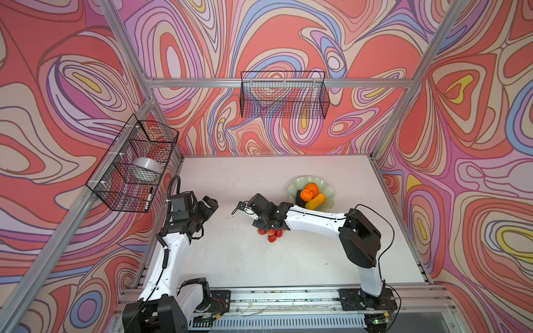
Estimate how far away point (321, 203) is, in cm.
99.7
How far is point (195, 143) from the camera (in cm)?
120.7
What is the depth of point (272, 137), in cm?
119.1
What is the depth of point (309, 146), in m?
1.252
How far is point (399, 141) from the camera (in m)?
1.057
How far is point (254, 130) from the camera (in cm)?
115.2
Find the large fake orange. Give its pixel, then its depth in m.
(313, 187), 1.025 m
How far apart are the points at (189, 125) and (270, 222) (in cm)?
77.1
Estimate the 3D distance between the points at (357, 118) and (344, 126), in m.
0.072
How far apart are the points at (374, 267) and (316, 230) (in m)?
0.165
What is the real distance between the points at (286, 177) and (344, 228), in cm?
65.0
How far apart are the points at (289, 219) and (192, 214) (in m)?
0.331
